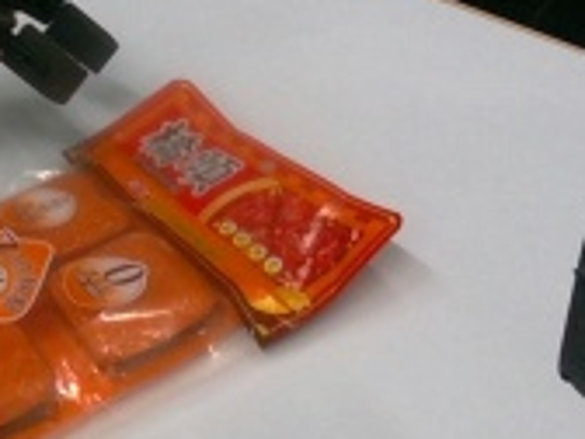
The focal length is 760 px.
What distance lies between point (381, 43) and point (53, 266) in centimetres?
30.6

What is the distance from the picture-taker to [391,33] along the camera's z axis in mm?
557

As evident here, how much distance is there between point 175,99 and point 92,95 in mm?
78

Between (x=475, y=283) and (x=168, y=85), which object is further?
(x=168, y=85)

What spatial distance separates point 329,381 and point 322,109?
0.211m

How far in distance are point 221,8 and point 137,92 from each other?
136 millimetres

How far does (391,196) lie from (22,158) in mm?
213

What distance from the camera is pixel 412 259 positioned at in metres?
0.370

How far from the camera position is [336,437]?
0.291 metres

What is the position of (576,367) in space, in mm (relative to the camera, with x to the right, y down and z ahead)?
(35, 18, 99)

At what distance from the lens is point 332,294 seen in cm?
33.6

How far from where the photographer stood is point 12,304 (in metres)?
0.314

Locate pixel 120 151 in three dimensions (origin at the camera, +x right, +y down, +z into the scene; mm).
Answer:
(-97, -38, 413)

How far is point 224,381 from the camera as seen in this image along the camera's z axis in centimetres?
31.0

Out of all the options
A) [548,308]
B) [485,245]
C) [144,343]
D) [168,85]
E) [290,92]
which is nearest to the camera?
[144,343]

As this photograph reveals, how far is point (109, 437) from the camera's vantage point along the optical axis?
11.31 inches

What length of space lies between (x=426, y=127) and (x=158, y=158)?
0.527 ft

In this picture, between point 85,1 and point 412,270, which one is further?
point 85,1

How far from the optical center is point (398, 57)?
0.529 meters

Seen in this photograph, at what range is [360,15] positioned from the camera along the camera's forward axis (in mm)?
581

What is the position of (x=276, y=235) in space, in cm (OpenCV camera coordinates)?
(-0.9, 0.7, 35.9)

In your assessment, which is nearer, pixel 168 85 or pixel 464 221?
pixel 464 221

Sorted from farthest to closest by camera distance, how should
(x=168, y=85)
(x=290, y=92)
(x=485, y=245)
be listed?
(x=290, y=92)
(x=168, y=85)
(x=485, y=245)
